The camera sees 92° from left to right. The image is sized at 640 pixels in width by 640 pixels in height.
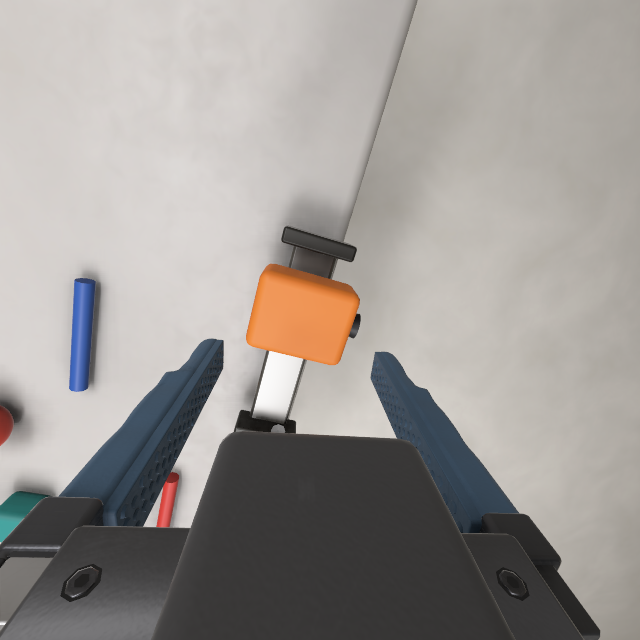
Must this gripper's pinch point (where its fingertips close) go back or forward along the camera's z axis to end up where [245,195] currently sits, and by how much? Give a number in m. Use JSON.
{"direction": "forward", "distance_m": 0.142}

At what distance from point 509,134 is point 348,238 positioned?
24.50 inches

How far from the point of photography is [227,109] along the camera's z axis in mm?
285

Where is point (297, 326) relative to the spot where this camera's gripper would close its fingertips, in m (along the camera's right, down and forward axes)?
(-0.007, -0.016, 0.085)

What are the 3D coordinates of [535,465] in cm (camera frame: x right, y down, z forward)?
(104.9, 70.8, 149.1)

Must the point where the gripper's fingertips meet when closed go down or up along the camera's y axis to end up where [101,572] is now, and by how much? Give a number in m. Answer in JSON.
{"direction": "down", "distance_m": 0.016}

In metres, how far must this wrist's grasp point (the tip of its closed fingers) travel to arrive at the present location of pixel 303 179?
0.215

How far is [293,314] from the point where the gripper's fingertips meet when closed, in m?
0.086

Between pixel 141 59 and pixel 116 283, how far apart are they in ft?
0.683

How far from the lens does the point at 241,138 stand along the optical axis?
29.3 cm

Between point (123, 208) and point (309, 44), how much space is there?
23.2cm

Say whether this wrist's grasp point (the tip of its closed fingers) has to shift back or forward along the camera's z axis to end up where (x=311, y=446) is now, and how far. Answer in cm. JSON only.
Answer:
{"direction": "back", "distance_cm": 12.1}

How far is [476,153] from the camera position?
1.026m

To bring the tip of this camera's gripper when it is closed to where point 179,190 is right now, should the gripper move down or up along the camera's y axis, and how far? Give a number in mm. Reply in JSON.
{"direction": "up", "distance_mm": 150}

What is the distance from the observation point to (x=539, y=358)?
51.11 inches

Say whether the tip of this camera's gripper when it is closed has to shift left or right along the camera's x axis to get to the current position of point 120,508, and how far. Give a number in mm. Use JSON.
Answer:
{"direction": "left", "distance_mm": 33}

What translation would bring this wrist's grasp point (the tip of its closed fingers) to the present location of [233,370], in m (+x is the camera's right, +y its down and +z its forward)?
(-0.094, 0.040, 0.204)

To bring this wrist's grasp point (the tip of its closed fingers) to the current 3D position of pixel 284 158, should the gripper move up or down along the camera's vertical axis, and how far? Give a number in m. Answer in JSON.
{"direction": "up", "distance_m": 0.180}

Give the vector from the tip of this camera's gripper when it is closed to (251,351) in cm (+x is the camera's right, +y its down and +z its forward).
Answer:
(-7.0, 1.6, 19.7)

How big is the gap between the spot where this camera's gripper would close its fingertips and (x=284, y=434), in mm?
119
